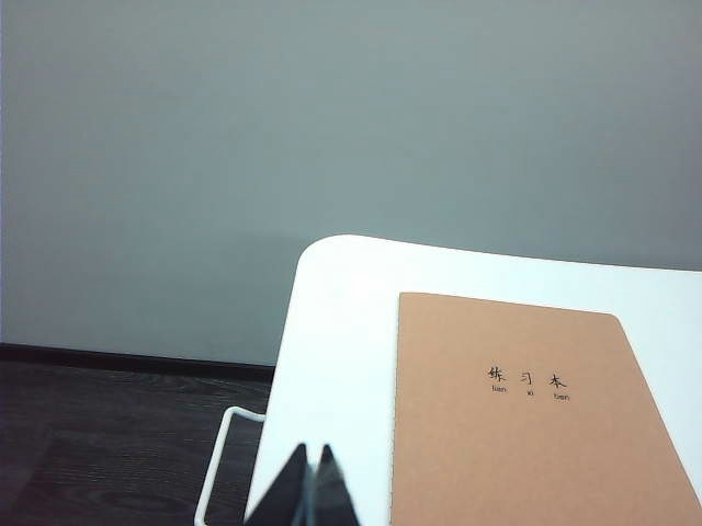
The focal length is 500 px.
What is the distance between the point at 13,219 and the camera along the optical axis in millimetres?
925

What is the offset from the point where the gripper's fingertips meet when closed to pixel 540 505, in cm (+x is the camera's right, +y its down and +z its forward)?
(11.1, 9.9, 18.8)

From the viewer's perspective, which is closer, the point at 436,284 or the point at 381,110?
the point at 436,284

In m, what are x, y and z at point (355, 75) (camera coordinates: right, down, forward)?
(-0.006, -0.272, 0.715)

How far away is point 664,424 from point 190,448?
0.947 metres

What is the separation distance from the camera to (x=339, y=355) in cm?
36.3

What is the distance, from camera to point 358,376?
350 millimetres

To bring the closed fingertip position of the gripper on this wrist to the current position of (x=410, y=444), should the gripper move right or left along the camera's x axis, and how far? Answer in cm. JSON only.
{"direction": "right", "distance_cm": 4.0}

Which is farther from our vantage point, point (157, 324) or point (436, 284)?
point (157, 324)

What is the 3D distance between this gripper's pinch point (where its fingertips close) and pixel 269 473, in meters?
0.216

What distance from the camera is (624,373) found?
366mm

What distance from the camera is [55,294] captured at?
3.453 feet

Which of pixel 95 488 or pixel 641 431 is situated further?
pixel 95 488

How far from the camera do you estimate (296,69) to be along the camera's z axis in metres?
0.715

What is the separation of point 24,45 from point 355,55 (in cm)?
47.7

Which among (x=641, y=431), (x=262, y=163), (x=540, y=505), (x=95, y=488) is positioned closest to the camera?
(x=540, y=505)

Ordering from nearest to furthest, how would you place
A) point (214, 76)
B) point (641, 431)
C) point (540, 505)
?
point (540, 505) < point (641, 431) < point (214, 76)

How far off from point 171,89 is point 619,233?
762 mm

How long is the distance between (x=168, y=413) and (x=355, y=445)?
36.73 inches

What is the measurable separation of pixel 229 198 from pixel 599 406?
68.6 centimetres

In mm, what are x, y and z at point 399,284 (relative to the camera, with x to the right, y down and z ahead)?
(34, 18, 433)

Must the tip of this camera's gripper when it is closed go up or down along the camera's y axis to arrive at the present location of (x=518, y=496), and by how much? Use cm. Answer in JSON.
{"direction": "down", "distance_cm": 9.5}

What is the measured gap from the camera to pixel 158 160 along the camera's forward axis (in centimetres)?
82.6

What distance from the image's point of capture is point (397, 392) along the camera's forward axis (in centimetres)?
33.9

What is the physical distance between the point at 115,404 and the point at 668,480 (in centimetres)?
111.5

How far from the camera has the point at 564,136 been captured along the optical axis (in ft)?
2.475

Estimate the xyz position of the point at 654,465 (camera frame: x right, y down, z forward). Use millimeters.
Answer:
(181, 124, 308)
